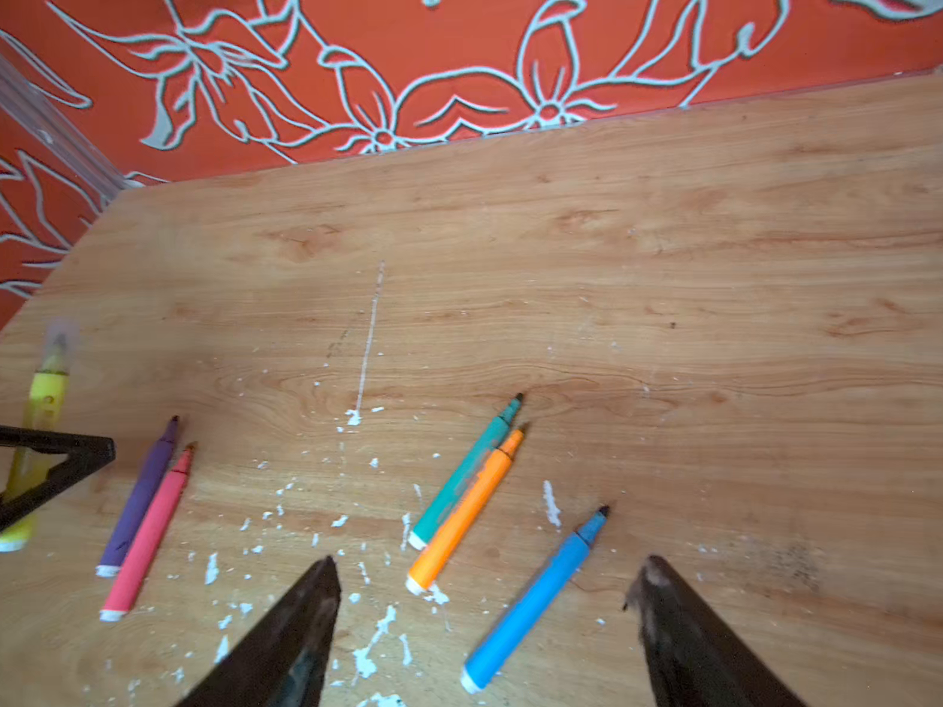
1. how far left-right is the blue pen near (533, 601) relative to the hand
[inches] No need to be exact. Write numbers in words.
One inch right.
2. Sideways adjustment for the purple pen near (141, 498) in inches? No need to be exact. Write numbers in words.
Eleven inches left.
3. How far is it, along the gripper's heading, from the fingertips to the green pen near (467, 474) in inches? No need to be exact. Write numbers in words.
Six inches.
